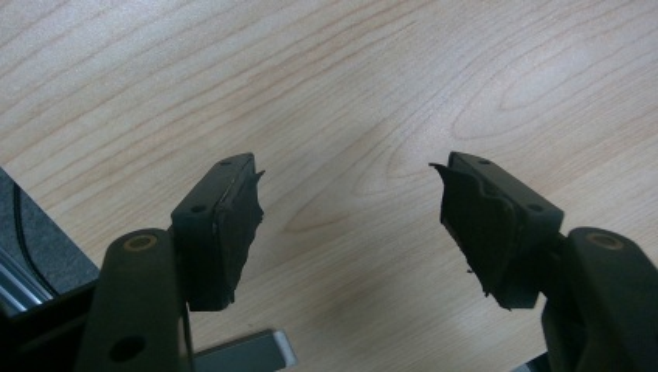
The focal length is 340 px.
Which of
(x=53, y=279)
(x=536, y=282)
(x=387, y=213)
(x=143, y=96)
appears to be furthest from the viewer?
(x=53, y=279)

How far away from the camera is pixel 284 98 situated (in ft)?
0.40

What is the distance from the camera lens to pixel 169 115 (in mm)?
119

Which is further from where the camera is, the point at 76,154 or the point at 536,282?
the point at 76,154

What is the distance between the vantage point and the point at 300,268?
0.14 meters

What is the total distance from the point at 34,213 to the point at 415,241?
896 millimetres

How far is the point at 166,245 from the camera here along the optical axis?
0.07 metres

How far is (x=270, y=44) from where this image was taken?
0.12m

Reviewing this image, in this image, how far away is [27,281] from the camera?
775 millimetres

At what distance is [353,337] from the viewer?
0.16 m

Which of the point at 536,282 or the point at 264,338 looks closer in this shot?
the point at 536,282

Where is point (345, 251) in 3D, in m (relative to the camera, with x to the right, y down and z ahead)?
(0.007, 0.028, 0.143)

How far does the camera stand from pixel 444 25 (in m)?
0.12

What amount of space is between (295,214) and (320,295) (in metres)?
0.04

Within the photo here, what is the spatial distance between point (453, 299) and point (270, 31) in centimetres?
13.9

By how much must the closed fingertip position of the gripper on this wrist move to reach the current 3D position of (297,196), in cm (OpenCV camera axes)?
(-1.7, 0.9, 2.6)

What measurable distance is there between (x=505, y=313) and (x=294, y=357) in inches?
4.08

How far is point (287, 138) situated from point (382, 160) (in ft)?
0.12

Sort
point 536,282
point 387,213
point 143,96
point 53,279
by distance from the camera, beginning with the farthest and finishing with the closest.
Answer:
point 53,279 > point 387,213 > point 143,96 > point 536,282

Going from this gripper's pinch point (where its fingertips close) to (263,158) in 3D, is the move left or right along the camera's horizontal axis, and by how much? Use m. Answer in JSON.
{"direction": "left", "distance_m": 0.030}

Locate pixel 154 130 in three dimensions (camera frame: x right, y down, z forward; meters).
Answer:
(-0.063, -0.020, 0.120)

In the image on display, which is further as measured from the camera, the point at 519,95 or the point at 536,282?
the point at 519,95

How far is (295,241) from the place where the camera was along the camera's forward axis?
139mm

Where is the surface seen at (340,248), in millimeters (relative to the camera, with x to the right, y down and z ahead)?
(5, 26, 143)

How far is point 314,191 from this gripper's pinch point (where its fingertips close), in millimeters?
29

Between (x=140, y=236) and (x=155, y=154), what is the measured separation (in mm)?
57

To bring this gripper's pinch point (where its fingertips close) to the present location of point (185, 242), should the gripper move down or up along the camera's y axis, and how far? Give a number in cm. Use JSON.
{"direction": "down", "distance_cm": 1.7}
